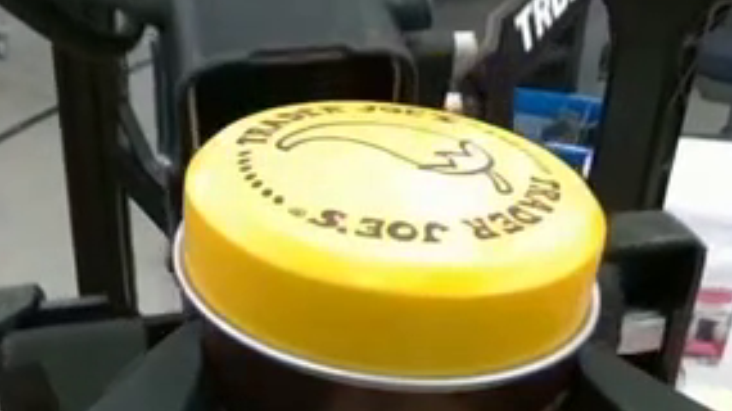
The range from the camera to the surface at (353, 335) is 7.8 cm.
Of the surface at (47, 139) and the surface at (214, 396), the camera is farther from the surface at (47, 139).
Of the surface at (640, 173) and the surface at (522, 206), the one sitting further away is the surface at (640, 173).
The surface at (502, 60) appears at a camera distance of 32.8 cm.
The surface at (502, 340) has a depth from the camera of 8.0 cm.
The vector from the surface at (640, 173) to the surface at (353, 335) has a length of 45.6 cm.
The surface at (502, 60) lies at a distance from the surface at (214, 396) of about 26.1 cm.
